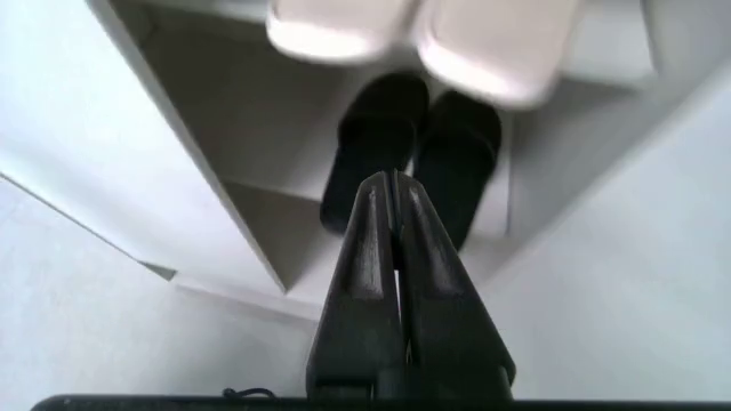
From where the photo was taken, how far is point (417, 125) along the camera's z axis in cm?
33.0

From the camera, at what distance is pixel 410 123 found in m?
0.326

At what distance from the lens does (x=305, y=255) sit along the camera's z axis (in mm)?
581

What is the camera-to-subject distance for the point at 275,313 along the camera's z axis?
65.7 centimetres

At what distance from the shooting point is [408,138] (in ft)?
1.071

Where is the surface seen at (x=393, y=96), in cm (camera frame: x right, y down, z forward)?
(2.8, -10.0, 34.9)

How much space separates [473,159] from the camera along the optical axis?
32.3 centimetres

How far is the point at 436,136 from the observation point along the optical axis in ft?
1.076

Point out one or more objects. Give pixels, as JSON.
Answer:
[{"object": "black slippers", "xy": [371, 148]}]

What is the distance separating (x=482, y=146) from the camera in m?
0.323
